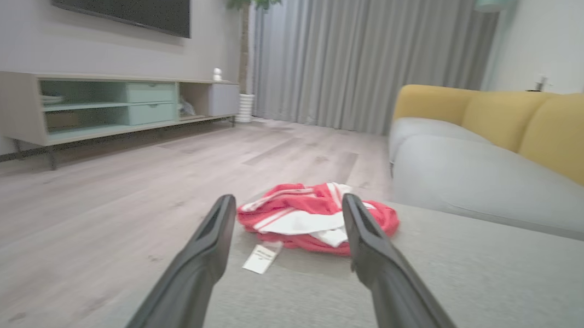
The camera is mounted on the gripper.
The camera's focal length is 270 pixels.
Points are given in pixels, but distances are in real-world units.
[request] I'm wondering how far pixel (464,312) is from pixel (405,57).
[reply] Approx. 369 centimeters
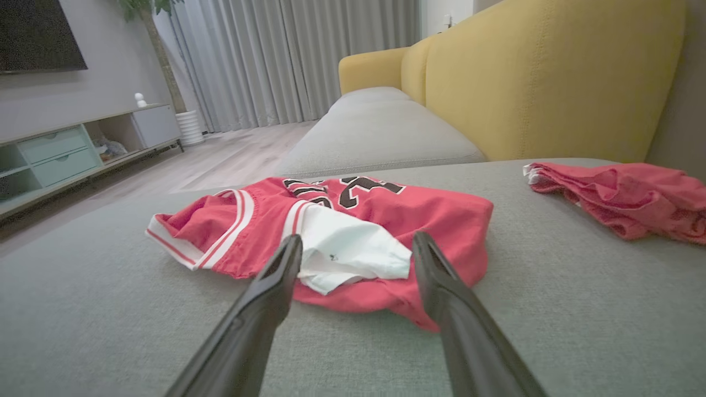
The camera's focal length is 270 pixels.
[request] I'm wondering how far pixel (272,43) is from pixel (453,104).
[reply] Approx. 317 centimeters
